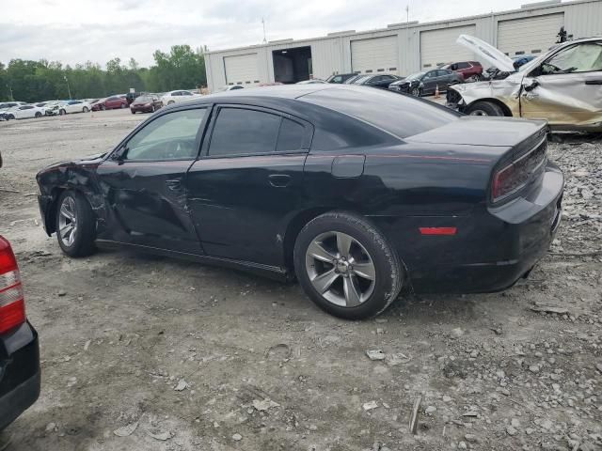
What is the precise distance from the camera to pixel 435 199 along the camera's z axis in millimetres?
3031

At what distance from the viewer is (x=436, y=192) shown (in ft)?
9.91

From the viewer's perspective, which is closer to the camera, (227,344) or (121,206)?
(227,344)

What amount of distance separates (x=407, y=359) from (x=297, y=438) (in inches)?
34.7

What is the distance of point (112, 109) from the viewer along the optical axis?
182 ft

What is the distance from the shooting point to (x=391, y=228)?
320 centimetres

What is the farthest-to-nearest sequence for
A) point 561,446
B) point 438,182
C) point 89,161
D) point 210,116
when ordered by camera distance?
point 89,161, point 210,116, point 438,182, point 561,446

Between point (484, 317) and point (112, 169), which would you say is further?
point (112, 169)

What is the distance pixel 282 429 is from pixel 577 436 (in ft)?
4.29

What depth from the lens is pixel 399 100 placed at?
14.0 ft

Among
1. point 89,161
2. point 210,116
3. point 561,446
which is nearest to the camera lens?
point 561,446

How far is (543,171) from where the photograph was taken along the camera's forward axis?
3.67 meters

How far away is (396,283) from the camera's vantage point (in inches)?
129

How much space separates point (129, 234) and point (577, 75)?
7262 mm

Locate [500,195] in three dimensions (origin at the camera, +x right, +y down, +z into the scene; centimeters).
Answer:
(112, -17, 302)

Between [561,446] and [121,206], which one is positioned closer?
[561,446]

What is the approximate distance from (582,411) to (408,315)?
1.26 m

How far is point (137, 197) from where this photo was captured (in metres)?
4.42

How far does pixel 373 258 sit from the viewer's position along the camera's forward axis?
3.27m

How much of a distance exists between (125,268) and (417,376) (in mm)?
3058

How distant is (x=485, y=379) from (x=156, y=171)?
283 centimetres

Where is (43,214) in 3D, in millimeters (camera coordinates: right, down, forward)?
(-2560, -108, 5363)

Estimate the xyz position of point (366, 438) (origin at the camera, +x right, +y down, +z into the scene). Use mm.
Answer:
(298, 971, 2455)
